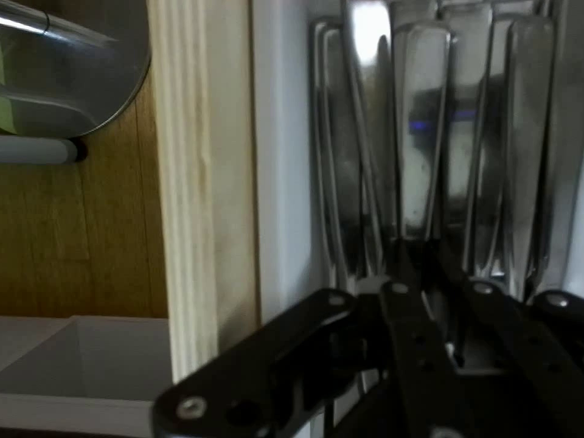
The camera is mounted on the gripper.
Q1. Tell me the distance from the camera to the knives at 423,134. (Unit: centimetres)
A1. ~16.0 cm

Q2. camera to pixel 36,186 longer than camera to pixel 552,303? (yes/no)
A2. yes

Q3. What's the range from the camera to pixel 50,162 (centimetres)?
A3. ~94.1 cm

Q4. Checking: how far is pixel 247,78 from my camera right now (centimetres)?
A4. ~13.5 cm

